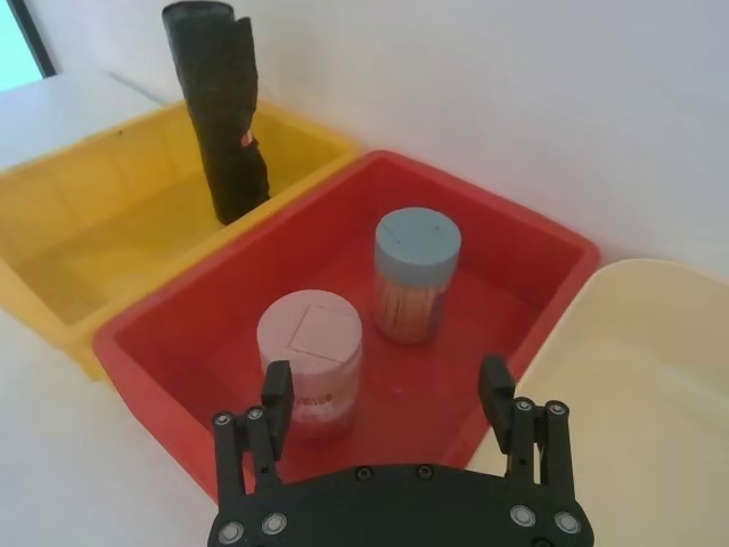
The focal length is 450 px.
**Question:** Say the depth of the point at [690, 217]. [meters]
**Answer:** Around 0.256 meters.

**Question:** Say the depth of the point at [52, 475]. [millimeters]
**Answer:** Around 243 millimeters.

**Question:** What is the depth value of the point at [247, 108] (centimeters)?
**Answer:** Around 32.0 centimeters.

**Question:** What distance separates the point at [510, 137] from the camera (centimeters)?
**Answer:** Around 29.7 centimeters.

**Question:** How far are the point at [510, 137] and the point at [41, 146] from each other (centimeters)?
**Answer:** Around 47.2 centimeters.

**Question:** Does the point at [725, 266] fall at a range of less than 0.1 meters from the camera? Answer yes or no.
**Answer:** No.

